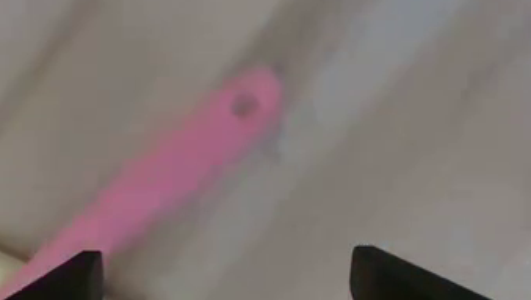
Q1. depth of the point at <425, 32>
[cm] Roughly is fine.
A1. approximately 18 centimetres

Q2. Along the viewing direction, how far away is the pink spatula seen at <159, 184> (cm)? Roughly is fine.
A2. approximately 16 centimetres

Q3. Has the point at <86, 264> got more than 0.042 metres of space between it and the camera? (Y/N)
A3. Y

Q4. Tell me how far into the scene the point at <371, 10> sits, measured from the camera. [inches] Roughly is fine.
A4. approximately 7 inches

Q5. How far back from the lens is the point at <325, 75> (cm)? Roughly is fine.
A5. approximately 18 centimetres

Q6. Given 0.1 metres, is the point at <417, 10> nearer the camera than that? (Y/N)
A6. N

